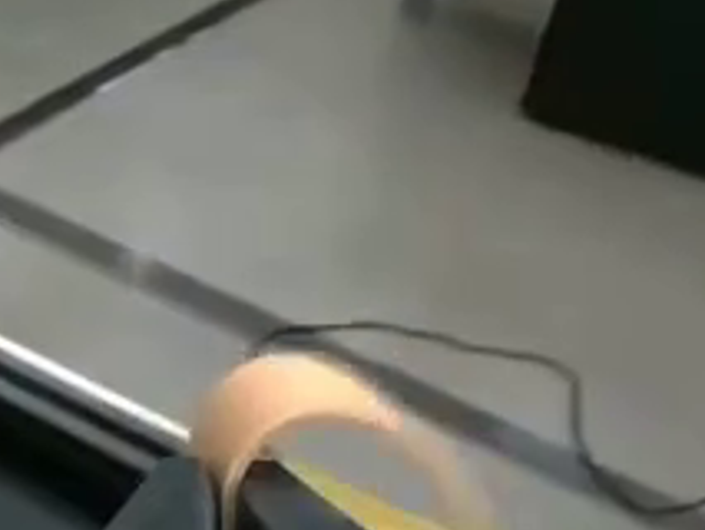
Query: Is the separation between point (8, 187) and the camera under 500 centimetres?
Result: Yes.
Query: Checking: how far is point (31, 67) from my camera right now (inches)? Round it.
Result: 92 inches.
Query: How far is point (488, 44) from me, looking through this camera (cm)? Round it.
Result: 286 centimetres.
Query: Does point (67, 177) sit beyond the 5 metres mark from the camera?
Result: No.
